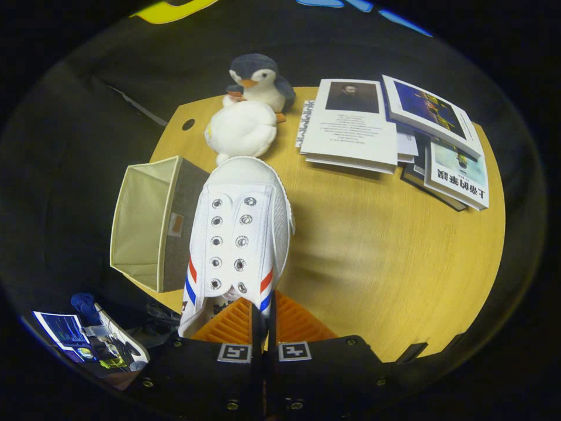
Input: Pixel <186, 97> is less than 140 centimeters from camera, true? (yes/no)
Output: yes
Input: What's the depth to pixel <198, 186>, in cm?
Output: 34 centimeters
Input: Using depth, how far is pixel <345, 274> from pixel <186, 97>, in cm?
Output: 94 centimeters
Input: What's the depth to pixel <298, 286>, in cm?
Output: 35 centimeters
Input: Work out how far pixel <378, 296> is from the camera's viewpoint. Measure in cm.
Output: 31 centimeters
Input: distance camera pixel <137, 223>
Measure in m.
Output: 0.37 meters
